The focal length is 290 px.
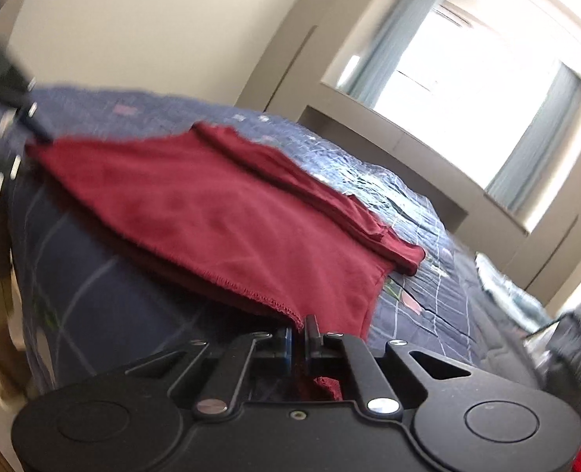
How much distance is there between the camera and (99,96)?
1.553 ft

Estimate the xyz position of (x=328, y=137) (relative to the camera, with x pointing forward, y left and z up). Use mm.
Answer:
(2161, -292, 762)

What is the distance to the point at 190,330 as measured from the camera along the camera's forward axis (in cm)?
16.4

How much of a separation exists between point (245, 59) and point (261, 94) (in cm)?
31.6

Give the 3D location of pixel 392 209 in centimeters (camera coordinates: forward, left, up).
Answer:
(80.8, -29.3, 7.7)

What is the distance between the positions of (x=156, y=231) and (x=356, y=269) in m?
0.219

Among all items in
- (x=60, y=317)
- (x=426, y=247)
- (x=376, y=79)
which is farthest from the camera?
(x=376, y=79)

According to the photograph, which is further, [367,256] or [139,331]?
[367,256]

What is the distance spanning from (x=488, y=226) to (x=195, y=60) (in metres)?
2.195

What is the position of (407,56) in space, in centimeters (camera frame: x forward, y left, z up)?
(209.9, -101.7, 161.2)

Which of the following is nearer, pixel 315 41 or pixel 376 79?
pixel 315 41

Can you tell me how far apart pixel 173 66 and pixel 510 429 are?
6.140 ft

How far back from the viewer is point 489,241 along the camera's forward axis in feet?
5.513

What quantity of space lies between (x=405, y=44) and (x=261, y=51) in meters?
1.186

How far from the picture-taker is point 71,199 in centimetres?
19.5

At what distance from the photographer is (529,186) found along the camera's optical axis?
1.790 meters

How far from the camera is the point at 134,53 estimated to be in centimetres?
112.5

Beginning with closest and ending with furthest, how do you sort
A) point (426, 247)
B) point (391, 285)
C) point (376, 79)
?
point (391, 285) → point (426, 247) → point (376, 79)

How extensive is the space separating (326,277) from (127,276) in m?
0.180

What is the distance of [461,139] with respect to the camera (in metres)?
2.071

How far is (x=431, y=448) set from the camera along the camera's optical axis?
3.8cm

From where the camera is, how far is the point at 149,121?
1.543 ft
